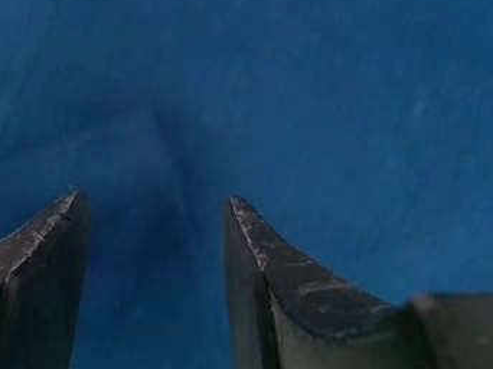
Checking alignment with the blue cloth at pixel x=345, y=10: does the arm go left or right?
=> right
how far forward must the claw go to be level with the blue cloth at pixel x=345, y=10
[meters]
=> 0.057
